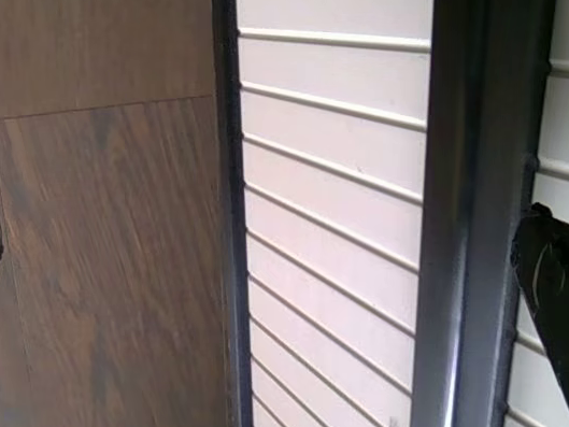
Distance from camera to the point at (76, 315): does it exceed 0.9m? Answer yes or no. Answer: no
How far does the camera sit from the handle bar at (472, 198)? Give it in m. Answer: The handle bar at (472, 198) sits about 0.164m away.
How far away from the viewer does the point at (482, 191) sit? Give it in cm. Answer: That's 16.2cm.
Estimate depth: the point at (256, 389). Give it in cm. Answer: 33.3cm.
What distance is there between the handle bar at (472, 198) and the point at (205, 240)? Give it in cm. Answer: ~31.8cm
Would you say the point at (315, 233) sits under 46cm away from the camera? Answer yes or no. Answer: yes
